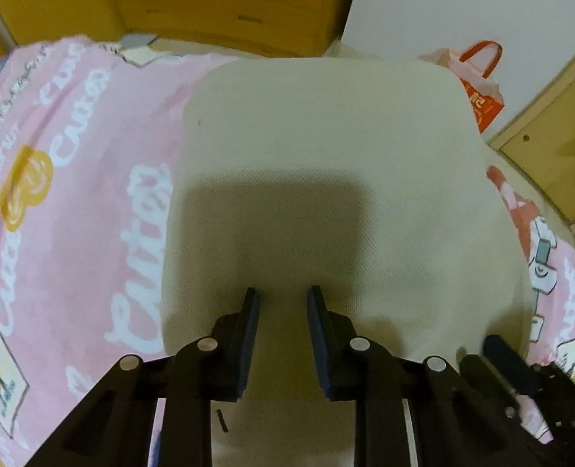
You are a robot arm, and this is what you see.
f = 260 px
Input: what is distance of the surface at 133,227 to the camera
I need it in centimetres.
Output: It's 17.4 cm away.
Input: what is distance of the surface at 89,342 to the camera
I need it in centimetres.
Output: It's 14.7 cm away.
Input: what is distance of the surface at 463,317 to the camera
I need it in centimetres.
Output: It's 12.8 cm away.
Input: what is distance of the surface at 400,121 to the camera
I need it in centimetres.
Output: It's 13.5 cm away.
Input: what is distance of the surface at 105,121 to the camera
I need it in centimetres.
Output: It's 20.1 cm away.
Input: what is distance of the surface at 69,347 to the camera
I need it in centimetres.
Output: It's 14.2 cm away.
